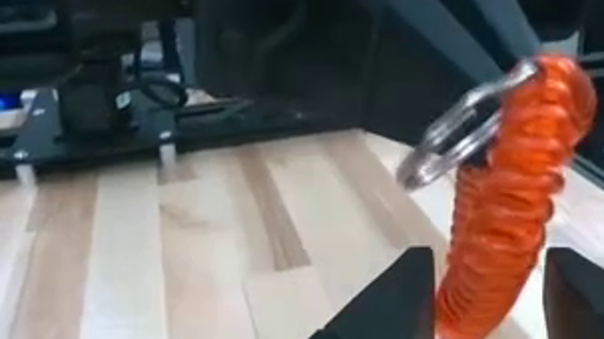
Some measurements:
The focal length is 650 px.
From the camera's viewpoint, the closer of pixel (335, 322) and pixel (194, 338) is pixel (335, 322).
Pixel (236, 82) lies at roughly 6 in from the camera.
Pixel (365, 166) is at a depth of 21 in.
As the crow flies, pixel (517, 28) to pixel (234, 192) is 16 in.
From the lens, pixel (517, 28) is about 5 in away.
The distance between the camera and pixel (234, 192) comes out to 20 in.
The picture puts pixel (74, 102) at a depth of 23 in.
